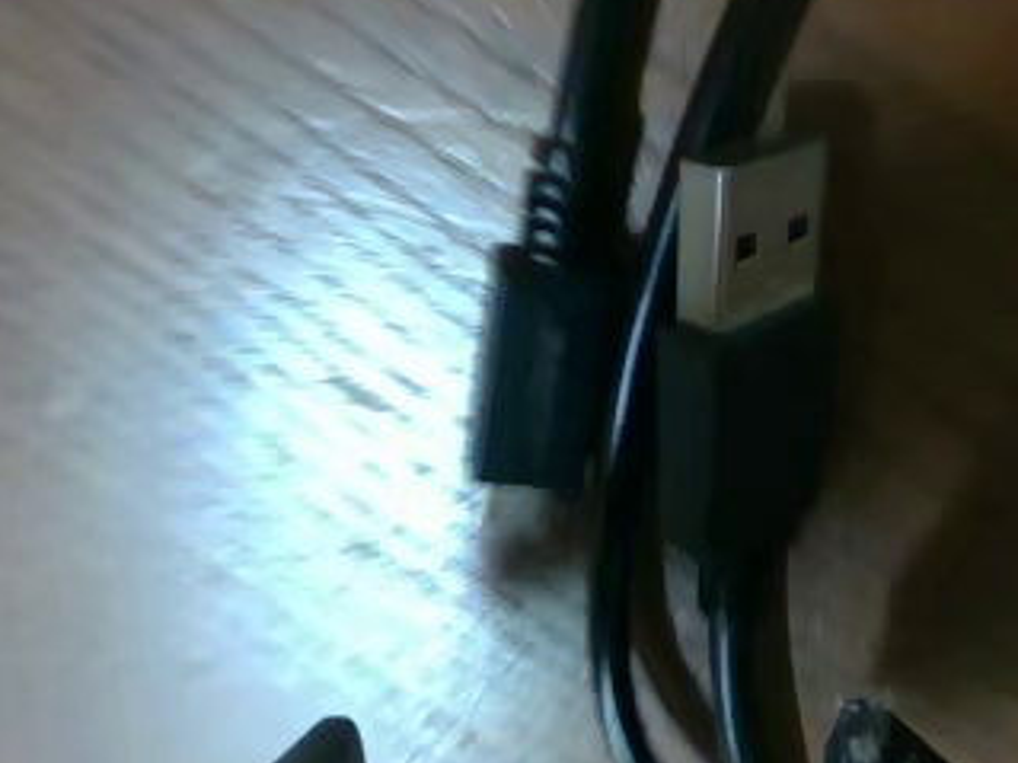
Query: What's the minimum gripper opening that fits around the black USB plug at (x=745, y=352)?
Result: 0.6 inches
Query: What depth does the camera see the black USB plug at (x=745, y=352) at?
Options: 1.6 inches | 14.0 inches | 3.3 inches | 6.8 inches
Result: 3.3 inches
